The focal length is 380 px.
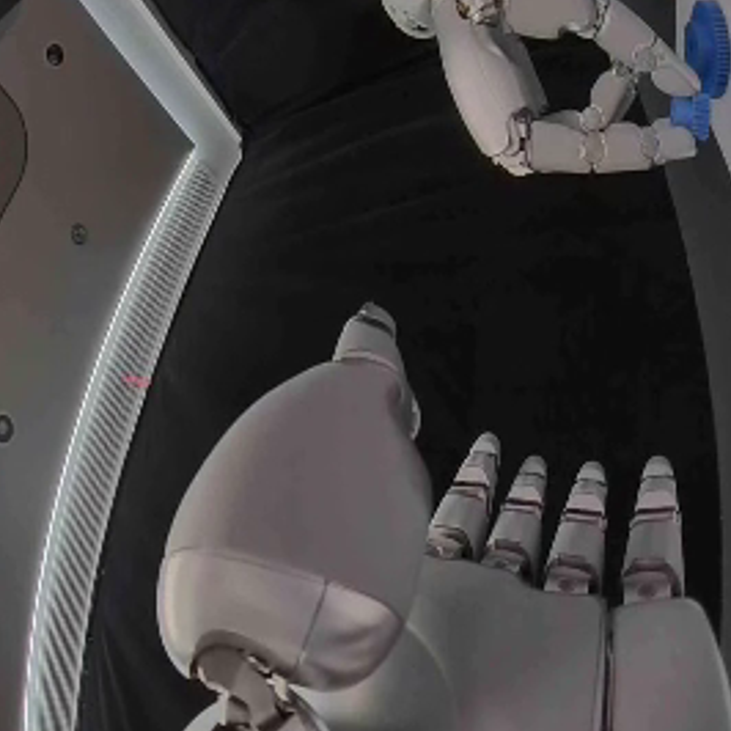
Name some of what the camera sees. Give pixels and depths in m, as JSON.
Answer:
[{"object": "gear", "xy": [704, 39], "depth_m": 0.126}]

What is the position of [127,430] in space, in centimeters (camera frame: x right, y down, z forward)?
(-74.6, 16.7, 105.8)

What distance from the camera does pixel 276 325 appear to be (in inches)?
34.29

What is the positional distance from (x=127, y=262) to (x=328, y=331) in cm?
80.8

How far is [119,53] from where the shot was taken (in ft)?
3.237

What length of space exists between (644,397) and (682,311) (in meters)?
0.127

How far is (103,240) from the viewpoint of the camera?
103.0 centimetres

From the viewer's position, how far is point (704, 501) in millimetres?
339

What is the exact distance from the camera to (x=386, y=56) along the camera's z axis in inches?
38.34

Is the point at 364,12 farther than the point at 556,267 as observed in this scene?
Yes

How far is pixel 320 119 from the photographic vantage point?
1102mm

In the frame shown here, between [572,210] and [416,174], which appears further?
[416,174]

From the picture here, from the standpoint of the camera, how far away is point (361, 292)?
76.8 centimetres

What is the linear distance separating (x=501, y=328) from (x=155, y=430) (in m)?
0.953

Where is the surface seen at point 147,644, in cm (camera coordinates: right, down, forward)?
(-56.3, 56.3, 78.0)

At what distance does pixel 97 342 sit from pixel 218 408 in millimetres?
521

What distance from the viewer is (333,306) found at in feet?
2.595

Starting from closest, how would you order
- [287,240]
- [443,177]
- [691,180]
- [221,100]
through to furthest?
[691,180], [443,177], [287,240], [221,100]
